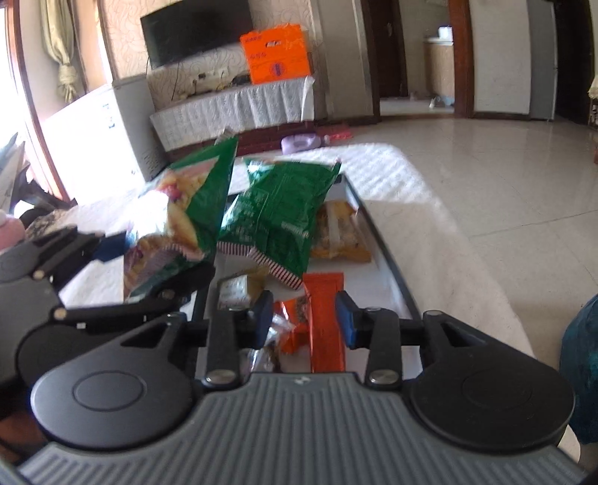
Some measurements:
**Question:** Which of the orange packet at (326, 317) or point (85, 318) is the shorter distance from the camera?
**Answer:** point (85, 318)

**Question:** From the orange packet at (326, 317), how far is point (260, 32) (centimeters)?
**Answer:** 181.3 cm

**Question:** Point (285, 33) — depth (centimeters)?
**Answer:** 142.0 cm

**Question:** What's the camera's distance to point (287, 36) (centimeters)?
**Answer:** 143.7 cm

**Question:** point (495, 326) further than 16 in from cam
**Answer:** no

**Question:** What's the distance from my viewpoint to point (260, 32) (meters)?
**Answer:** 1.420 m

